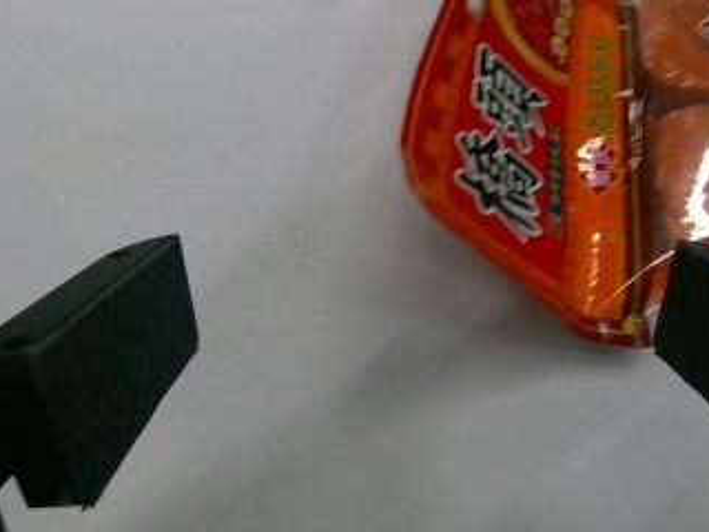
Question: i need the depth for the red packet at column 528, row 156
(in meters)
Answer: It's 0.143 meters away.

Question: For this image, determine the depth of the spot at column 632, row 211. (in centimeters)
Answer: Depth: 13.7 centimeters.

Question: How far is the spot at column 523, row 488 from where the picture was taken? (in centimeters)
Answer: Approximately 12.3 centimeters.

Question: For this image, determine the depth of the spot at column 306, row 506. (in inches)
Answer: Maybe 5.0 inches.

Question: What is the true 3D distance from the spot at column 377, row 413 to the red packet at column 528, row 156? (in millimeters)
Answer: It comes to 89 millimeters.

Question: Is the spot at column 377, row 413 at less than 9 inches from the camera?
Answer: Yes.

